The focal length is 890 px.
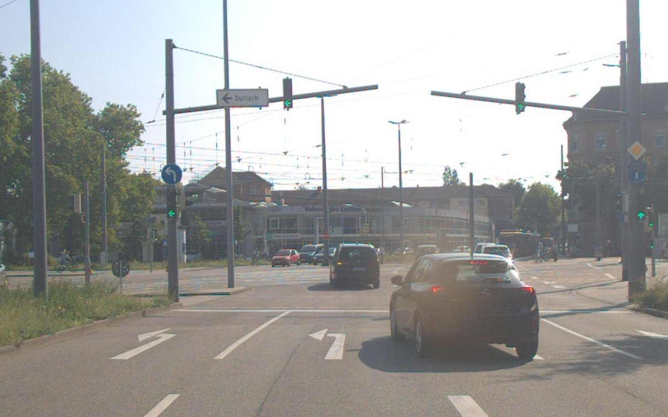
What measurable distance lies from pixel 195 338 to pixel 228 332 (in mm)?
1062

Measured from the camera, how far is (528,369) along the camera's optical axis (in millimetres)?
11437

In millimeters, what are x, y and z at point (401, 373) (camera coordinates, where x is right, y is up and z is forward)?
(835, -1937, 10891)

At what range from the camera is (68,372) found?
10.9m

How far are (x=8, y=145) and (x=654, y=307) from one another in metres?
66.1

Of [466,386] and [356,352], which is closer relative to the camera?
[466,386]

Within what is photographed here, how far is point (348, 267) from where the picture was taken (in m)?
35.0

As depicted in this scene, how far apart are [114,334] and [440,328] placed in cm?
678

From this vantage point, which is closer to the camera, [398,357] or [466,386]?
[466,386]

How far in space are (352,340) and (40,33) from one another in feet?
33.4

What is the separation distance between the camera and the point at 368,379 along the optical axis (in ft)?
33.8

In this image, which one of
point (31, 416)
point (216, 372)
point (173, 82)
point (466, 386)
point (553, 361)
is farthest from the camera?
point (173, 82)

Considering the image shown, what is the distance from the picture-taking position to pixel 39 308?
56.7 ft

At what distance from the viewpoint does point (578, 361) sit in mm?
12254

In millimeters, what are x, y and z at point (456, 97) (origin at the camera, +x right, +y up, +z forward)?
(3651, 3144, 26655)

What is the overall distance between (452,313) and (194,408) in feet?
14.2

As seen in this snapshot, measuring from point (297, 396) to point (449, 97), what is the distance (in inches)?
726

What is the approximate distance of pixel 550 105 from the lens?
2673cm

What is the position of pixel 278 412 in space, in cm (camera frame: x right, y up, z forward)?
(-52, -183, 828)

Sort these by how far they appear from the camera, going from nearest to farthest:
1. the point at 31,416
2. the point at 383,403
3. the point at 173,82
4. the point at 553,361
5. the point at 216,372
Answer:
the point at 31,416
the point at 383,403
the point at 216,372
the point at 553,361
the point at 173,82

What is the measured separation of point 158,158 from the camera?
25676 mm

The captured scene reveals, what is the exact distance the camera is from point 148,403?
864 cm

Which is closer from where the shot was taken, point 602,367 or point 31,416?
point 31,416
